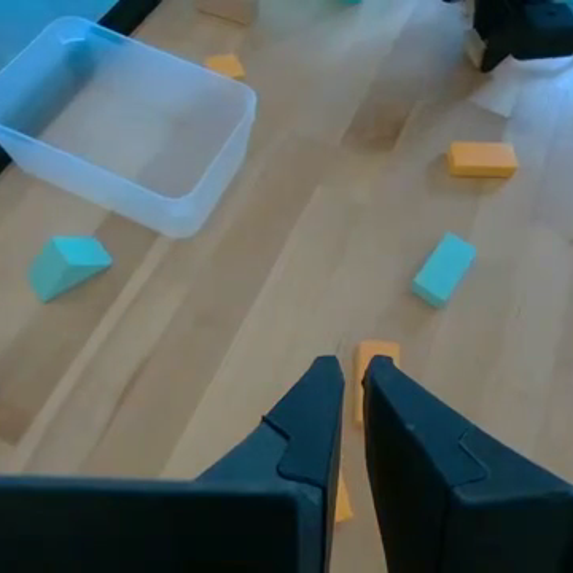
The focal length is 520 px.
**What is the depth value of the light orange block at (476, 158)? Reply in plain English.**
The light orange block at (476, 158) lies at roughly 48.5 centimetres from the camera.

**What is the depth value of the mint green block at (72, 257)? Reply in plain English.**
The mint green block at (72, 257) lies at roughly 38.3 centimetres from the camera.

**What's the minimum gripper opening that fits around the mint green block at (72, 257)? Reply in plain English.**
The real width of the mint green block at (72, 257) is roughly 3.8 centimetres.

**Please, the length of the mint green block at (72, 257)? Reply in plain English.**
The span of the mint green block at (72, 257) along its longest direction is 5.7 centimetres.

